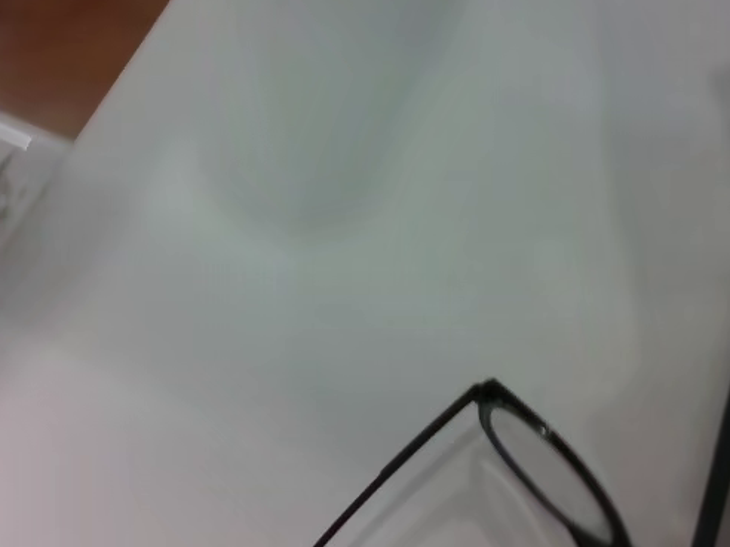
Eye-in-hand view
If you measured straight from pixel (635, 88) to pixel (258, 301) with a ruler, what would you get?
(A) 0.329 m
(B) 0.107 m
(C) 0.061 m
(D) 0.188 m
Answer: (D) 0.188 m
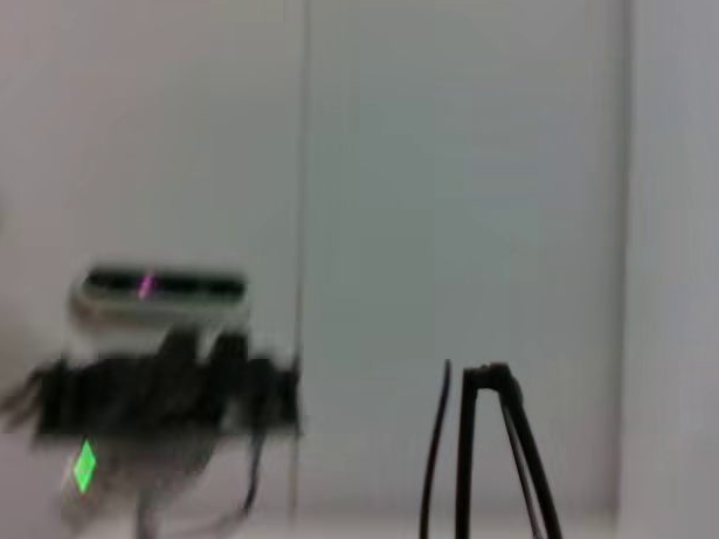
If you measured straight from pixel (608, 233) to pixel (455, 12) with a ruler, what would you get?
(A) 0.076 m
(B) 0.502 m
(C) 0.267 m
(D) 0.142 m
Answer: (C) 0.267 m
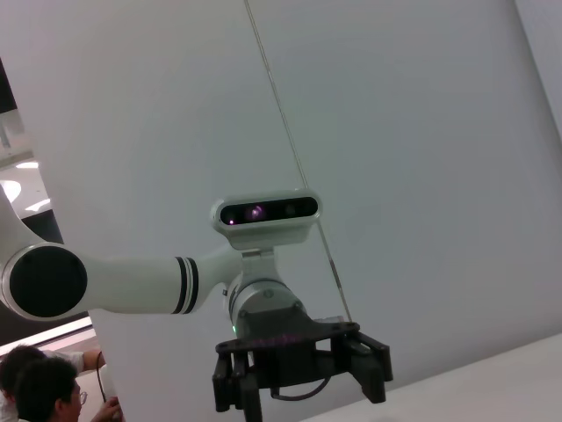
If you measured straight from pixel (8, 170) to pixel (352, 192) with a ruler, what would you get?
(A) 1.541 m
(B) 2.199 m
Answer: (B) 2.199 m
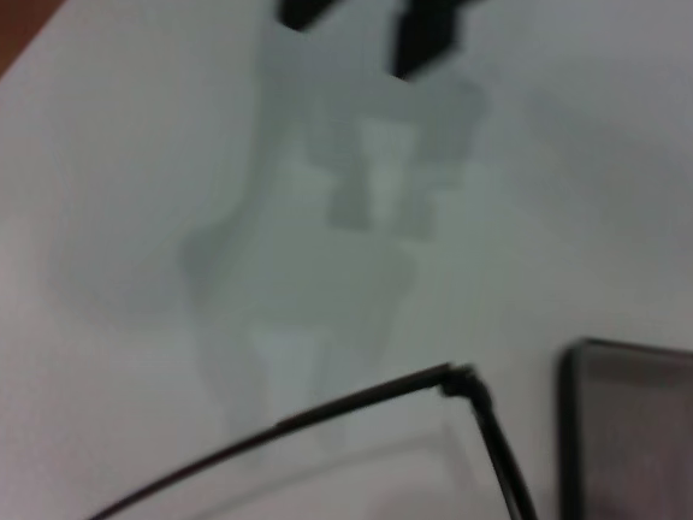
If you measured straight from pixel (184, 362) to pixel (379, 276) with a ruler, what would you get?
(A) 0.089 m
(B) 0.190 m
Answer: (A) 0.089 m
